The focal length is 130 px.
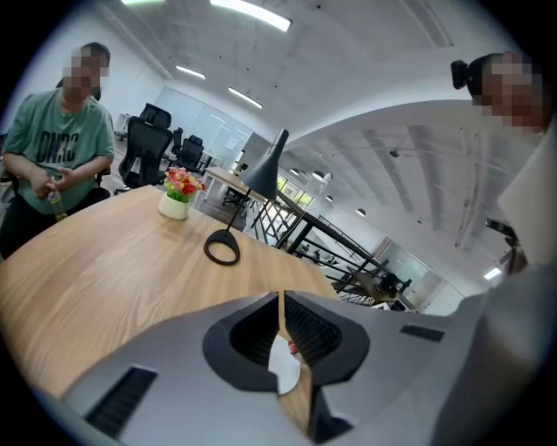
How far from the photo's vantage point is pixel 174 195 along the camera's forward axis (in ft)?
1.35

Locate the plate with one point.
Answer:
[284,371]

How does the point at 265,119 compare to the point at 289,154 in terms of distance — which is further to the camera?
the point at 289,154

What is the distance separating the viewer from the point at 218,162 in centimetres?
439.6

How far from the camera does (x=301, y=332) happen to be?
0.07 m

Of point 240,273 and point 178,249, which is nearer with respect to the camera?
point 178,249

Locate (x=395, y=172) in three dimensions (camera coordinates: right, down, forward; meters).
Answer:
(3.336, -1.486, 2.934)

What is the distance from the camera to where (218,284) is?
34.4 centimetres

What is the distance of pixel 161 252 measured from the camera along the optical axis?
0.30 m

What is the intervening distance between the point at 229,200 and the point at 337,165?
4.40 metres

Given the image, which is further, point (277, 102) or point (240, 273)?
point (277, 102)

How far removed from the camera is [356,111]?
1029 mm

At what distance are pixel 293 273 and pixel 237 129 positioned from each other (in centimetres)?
534.2

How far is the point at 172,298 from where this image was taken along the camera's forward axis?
0.733ft

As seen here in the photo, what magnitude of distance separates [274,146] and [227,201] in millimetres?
2813

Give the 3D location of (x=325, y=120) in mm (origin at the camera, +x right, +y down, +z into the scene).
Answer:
(714, -1615, 1675)

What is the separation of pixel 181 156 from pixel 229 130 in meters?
2.62

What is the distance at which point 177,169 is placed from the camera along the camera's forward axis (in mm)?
403
